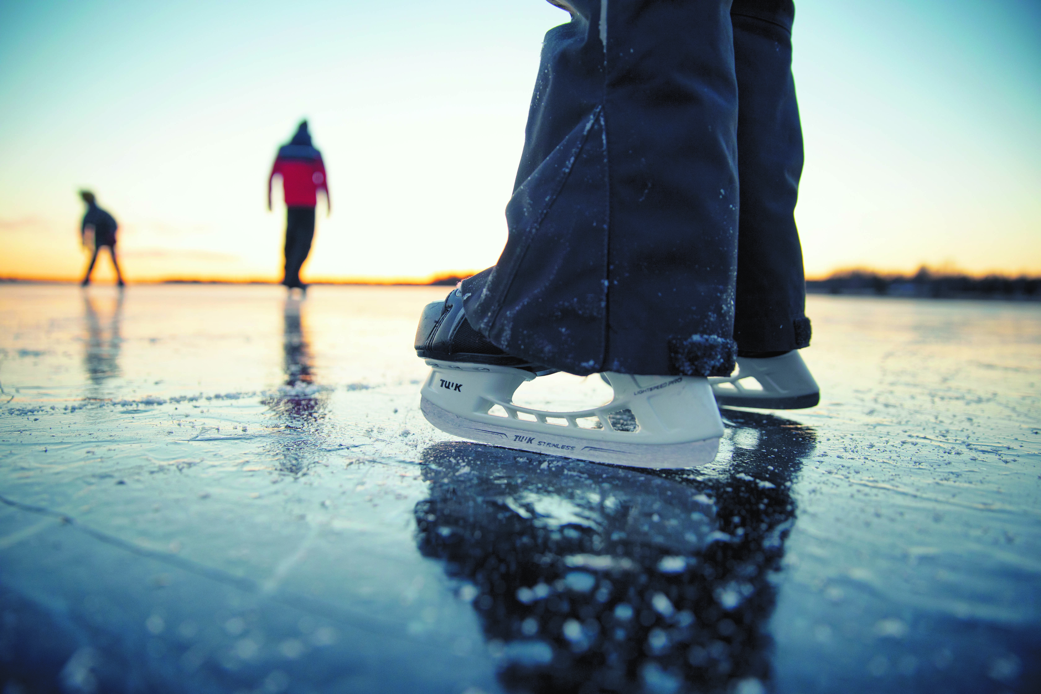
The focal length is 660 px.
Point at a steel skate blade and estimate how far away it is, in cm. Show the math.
Pixel: (574, 442)
Edge pixels: (424, 415), (711, 461)
Apparent size = sqrt((711 - 424)**2 + (461 - 415)**2) = 291 px
Actual size ~ 25.2 cm
Depth = focal length * actual size / apparent size = 660 * 25.2 / 291 = 57.2 cm
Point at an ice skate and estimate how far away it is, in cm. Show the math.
Pixel: (578, 433)
Edge pixels: (418, 354), (717, 445)
Apparent size = sqrt((717 - 418)**2 + (445 - 354)**2) = 313 px
Actual size ~ 28.9 cm
Depth = focal length * actual size / apparent size = 660 * 28.9 / 313 = 60.9 cm
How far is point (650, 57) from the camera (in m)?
0.509
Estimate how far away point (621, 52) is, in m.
0.511
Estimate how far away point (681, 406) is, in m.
0.524
